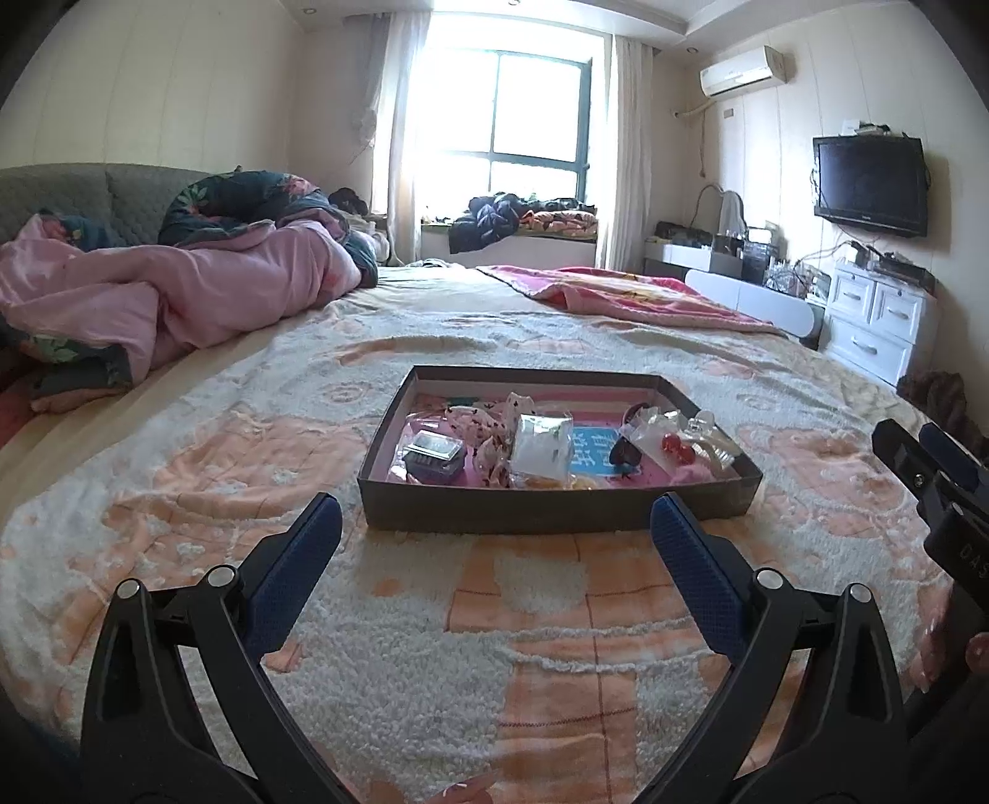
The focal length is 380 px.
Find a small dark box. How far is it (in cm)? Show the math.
Pixel: (433, 461)
Opposite edges: (403, 451), (464, 465)
Size in pixels = sqrt((464 - 403)**2 + (465 - 451)**2) = 63 px
Actual size ~ 4.9 cm
Depth = focal length * actual size / size in pixels = 380 * 4.9 / 63 = 29.6 cm
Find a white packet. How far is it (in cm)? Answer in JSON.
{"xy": [544, 446], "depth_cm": 27.6}
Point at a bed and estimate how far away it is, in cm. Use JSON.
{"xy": [186, 495], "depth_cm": 21.8}
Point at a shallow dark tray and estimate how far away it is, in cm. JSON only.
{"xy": [560, 517], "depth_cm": 23.4}
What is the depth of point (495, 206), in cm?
270.8
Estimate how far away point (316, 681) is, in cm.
12.5
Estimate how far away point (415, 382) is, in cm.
42.6
